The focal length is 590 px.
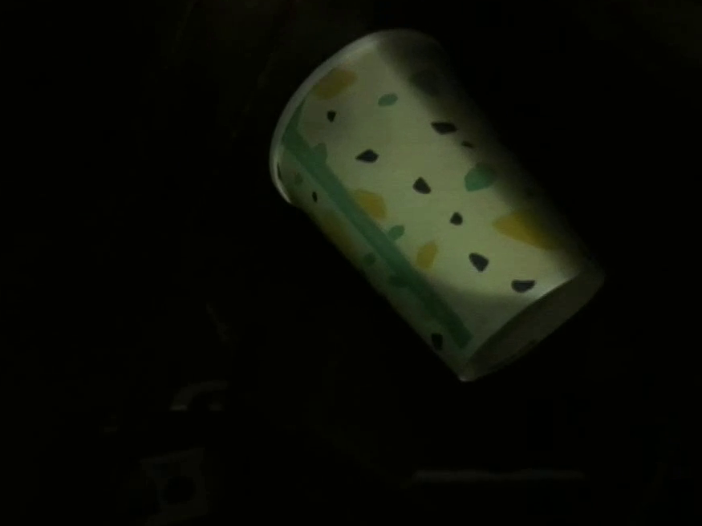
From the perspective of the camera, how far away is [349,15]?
201mm

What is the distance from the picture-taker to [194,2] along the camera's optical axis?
17.9 cm

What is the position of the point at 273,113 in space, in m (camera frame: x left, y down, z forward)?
(0.029, -0.057, 0.223)

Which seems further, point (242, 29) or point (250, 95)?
point (250, 95)

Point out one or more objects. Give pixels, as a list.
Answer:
- pale paper cup (418, 193)

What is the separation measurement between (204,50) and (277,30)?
0.03 meters

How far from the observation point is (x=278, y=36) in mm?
205

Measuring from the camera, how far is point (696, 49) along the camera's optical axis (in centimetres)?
11.2

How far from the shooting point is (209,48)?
0.19m

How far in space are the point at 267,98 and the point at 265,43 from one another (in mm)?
21

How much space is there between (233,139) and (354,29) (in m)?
0.06

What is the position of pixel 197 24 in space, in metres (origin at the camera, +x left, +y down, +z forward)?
(0.048, -0.076, 0.185)

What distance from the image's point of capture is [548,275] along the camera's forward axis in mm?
186

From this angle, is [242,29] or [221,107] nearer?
[242,29]

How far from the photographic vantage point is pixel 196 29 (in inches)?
7.32

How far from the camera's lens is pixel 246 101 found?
0.22m
